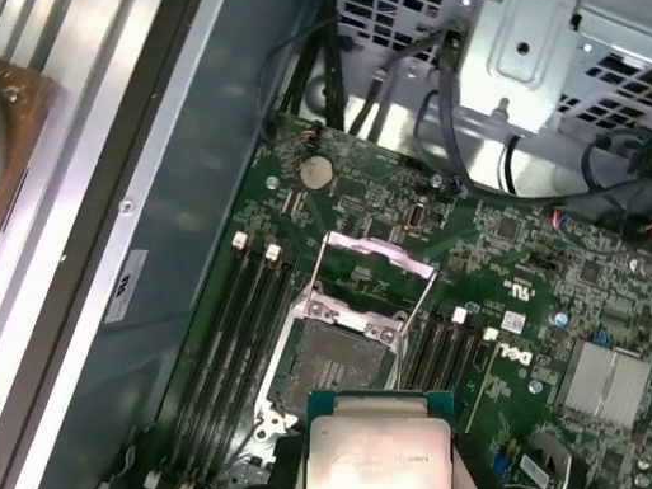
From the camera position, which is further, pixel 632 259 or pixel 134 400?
pixel 632 259

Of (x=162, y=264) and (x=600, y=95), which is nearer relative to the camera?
(x=162, y=264)

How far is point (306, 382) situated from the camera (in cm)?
30.3

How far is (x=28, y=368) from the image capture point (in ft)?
0.521

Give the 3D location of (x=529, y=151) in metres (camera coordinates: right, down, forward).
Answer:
(0.133, -0.061, 0.323)

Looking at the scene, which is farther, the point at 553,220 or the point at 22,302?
the point at 22,302

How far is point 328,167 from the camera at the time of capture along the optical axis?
0.306m

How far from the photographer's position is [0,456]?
6.20 inches

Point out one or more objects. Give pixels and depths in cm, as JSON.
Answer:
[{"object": "motherboard socket", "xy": [333, 357], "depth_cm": 30.3}]

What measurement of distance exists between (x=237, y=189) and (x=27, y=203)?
0.144 metres

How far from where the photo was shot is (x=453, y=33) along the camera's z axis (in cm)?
25.6

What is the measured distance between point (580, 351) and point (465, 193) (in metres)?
0.118

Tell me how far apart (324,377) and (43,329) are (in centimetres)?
17.6

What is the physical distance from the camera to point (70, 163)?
339 millimetres

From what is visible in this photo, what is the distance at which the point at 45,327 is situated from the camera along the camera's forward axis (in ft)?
0.524

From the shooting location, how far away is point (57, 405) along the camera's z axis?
0.159 metres

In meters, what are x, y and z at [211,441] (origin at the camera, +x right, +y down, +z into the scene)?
(-0.069, 0.118, 0.303)

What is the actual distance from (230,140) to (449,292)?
156 millimetres
